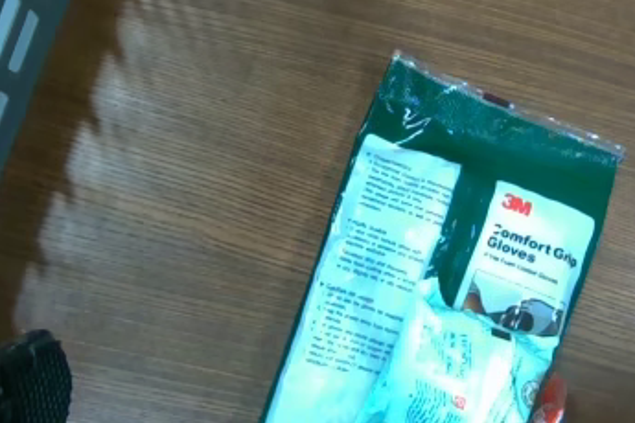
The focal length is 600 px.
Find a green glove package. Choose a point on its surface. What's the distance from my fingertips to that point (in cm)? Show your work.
Where the fingertips would meet: pixel (375, 363), depth ≈ 9.5 cm
Green glove package: pixel (475, 190), depth ≈ 30.3 cm
Ahead = object depth - fingertip depth = 30.3 - 9.5 = 20.8 cm
Right of the fingertips ≈ 4.9 cm
Down from the fingertips ≈ -1.4 cm
Distance = √(ahead² + right² + down²) = √(20.8² + 4.9² + (-1.4)²) = 21.4 cm
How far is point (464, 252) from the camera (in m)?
0.298
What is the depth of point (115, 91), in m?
0.301
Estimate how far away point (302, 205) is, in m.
0.306
